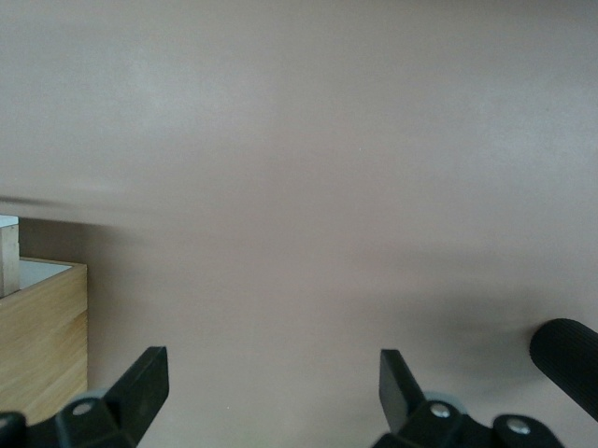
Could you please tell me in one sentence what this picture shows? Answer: The picture shows a plain, pale greyish surface with part of a light wooden object at the left, a dark rounded object at the right, and black gripper fingers along the bottom edge.
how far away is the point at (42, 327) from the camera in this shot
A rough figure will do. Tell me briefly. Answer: Depth: 48 cm.
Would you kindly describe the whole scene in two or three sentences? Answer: Most of the view is a smooth, mostly empty greyish-beige surface with soft shadows. A light wooden structure with pale top surfaces comes in from the left edge, and a black rod-like object with a rounded end comes in from the right. Two black gripper fingers with silver-coloured screws or bolts reach up from the bottom.
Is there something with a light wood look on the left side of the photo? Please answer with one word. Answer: Yes
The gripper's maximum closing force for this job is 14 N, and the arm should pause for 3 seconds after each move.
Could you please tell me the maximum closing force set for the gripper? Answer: The maximum closing force is set to 14 N.
